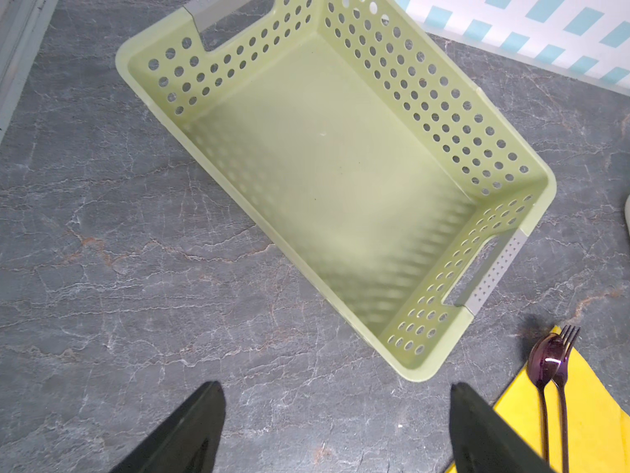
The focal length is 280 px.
> Is the fork at pixel (568, 336) less than 0.23 metres from the gripper's fingertips? Yes or no?
No.
> Side of the basket at pixel (358, 146) with respect to the end effector: left or right?
right
> For a straight-on approach to the napkin at pixel (615, 464), what lateral and vertical repositioning does the gripper need first? In metres, please. Just the number. Count left and up as positive.
[-0.293, -0.235]
> On the wrist camera, does the arm need to shift up or down to be pointed dead at the basket at pixel (358, 146)?
up
> Determine the axial distance between the fingertips and the basket at pixel (358, 146). In metres, please. Just the number.
0.247
